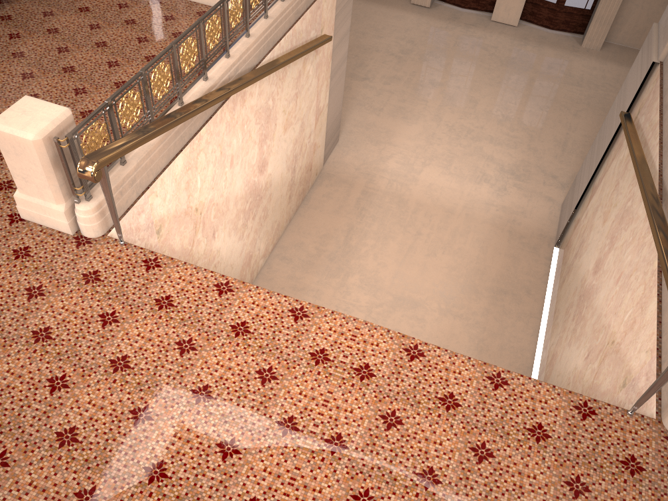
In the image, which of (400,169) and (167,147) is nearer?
(167,147)

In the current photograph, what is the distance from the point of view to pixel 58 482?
3044mm

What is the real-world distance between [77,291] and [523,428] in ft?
10.1

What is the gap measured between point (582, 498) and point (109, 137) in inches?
154

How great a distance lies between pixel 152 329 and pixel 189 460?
3.21ft

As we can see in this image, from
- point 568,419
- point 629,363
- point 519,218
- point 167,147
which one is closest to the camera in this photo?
point 568,419

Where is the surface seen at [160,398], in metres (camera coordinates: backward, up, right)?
(-3.45, -0.89, -1.05)

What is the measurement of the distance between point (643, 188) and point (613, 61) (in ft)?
32.2

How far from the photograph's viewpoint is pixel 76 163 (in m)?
4.00

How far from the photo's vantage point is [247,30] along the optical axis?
19.6 ft

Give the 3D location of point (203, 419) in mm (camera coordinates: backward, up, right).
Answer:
(-3375, -1000, -772)

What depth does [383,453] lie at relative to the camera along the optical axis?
331 centimetres

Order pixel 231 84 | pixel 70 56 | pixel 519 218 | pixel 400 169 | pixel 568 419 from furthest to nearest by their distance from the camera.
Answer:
1. pixel 400 169
2. pixel 519 218
3. pixel 70 56
4. pixel 231 84
5. pixel 568 419

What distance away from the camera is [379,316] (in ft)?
25.7

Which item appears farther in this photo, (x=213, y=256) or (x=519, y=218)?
(x=519, y=218)

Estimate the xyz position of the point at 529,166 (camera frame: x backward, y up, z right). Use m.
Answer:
(-10.45, 1.45, 3.42)

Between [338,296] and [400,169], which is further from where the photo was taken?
[400,169]

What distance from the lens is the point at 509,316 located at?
8.02 metres

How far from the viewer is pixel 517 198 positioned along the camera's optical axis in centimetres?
981

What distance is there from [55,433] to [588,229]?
6592mm

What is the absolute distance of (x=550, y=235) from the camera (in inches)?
364

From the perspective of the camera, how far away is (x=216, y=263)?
21.6 feet

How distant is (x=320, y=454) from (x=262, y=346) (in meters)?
0.84
